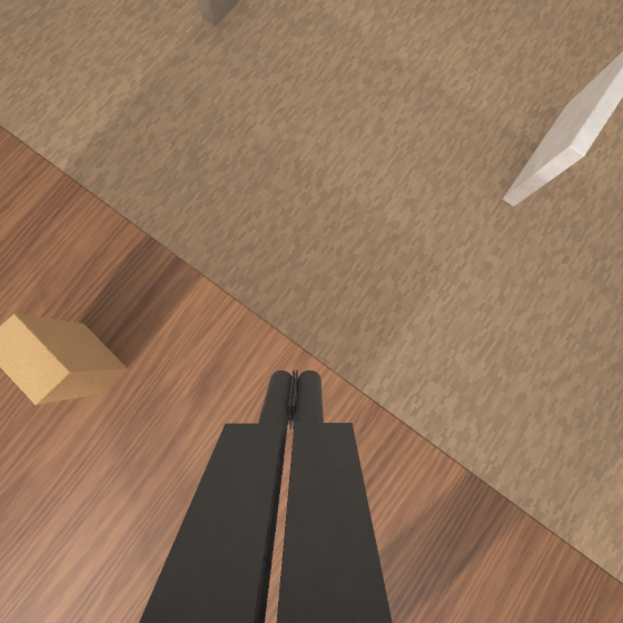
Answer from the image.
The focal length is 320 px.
Query: Tell me by how much the point at [501, 317] is farther from the camera than the box at pixel [56, 358]. Use a full sentence.
Result: The front-to-back separation from the box at pixel [56, 358] back to the point at [501, 317] is 96.9 cm.
Query: Say how far the point at [398, 328] is from the point at [470, 425]. Use a full sentence.
Result: The Euclidean distance from the point at [398, 328] to the point at [470, 425] measures 43.6 cm.
Query: Which of these two is further from the camera: the point at [577, 527], the point at [55, 336]? Use a full sentence.
Result: Measured from the camera, the farther of the point at [577, 527] and the point at [55, 336] is the point at [577, 527].
